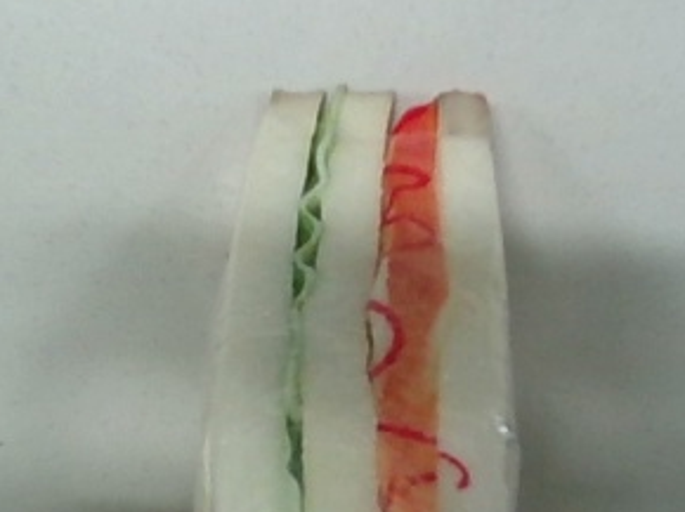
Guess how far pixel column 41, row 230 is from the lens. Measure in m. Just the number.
0.202
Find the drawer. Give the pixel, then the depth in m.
Not visible
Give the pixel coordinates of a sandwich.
column 353, row 494
